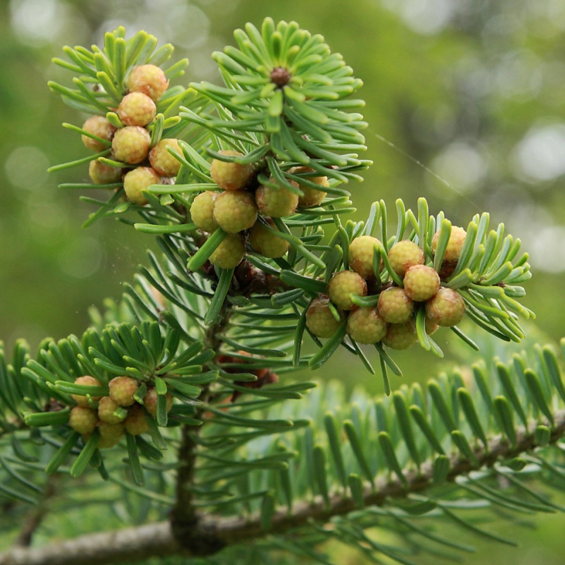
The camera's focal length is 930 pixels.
the yellow cone cluster at (390, 297) width - 2 cm.
the yellow cone cluster at (390, 297) depth value - 13 cm.
the round bud at (235, 211) distance from lens - 13 cm.
